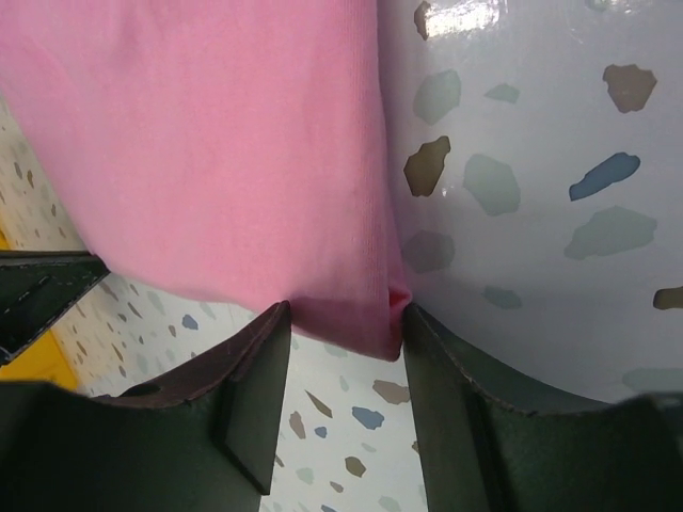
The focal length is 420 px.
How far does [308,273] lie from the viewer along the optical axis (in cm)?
14.8

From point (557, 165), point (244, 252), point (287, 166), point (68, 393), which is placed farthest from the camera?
point (244, 252)

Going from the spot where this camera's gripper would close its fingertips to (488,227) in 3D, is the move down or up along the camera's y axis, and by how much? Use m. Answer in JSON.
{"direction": "up", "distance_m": 0.028}

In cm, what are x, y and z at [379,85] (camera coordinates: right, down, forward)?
(0.9, -5.2, 12.3)

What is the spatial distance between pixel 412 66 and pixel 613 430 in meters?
0.10

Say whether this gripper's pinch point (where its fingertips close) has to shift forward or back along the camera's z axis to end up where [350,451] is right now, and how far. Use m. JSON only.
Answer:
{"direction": "forward", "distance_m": 0.063}

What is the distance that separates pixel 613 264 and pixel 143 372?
366mm

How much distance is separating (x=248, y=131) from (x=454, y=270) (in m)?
0.08

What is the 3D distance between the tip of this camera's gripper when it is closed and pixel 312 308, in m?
0.01

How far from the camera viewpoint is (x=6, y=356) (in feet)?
0.86

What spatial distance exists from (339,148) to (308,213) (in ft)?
0.09

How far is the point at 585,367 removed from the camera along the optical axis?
0.393 feet

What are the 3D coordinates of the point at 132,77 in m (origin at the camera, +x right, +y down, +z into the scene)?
(-0.089, -0.076, 0.171)

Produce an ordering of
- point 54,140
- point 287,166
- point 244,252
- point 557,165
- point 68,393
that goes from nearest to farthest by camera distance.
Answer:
1. point 68,393
2. point 557,165
3. point 287,166
4. point 244,252
5. point 54,140

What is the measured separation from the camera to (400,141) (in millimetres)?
126

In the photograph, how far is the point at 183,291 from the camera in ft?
0.70

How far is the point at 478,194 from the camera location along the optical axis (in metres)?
0.12

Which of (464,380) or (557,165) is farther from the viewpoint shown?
(557,165)

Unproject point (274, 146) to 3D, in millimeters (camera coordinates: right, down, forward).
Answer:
(-25, -39, 140)

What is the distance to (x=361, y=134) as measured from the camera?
4.63 inches

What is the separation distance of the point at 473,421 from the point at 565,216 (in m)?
0.07

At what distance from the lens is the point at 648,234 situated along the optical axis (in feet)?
0.32

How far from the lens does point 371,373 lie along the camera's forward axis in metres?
0.18

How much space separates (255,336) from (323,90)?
2.81 inches

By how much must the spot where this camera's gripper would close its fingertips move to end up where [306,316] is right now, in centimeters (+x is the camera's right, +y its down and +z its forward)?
(-1.5, 0.2, 0.6)

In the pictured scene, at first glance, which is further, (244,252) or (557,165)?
(244,252)

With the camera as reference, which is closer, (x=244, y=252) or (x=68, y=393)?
(x=68, y=393)
